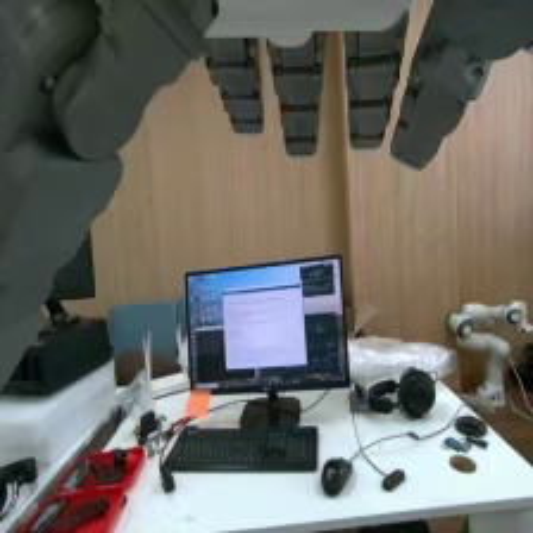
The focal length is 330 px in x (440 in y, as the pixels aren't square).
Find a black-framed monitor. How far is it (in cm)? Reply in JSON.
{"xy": [272, 329], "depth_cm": 108.1}
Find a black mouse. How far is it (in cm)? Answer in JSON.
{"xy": [336, 474], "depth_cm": 78.3}
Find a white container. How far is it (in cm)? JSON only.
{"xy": [46, 429], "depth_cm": 98.6}
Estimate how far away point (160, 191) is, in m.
2.647
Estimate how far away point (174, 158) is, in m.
2.631
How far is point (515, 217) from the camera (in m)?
2.570
